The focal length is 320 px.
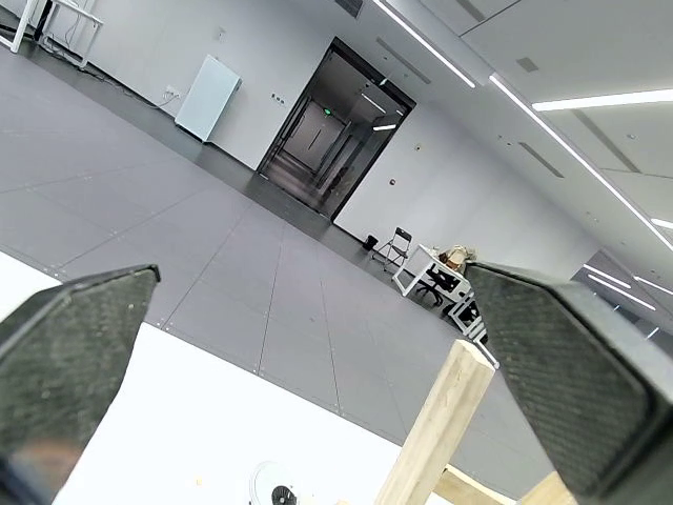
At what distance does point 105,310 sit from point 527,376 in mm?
97

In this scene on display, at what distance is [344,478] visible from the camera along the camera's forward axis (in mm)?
373

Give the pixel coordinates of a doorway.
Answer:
(326, 137)

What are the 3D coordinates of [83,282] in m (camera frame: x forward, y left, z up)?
(0.069, 0.053, -0.005)

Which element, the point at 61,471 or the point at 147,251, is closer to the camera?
the point at 61,471

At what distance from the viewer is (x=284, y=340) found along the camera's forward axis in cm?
170.2

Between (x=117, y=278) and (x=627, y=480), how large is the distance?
0.11 metres

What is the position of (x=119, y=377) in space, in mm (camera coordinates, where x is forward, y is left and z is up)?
(82, 53, -30)

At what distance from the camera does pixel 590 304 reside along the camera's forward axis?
0.199 ft

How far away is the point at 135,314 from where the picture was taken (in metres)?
0.09

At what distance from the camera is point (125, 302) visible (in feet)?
0.27

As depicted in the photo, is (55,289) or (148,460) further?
(148,460)

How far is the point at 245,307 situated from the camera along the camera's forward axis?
1.75m

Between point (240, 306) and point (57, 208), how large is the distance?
979mm

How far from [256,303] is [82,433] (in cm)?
183.7

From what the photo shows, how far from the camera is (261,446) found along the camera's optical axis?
349 mm

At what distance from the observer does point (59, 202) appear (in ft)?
5.18

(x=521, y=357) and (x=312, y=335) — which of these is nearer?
(x=521, y=357)
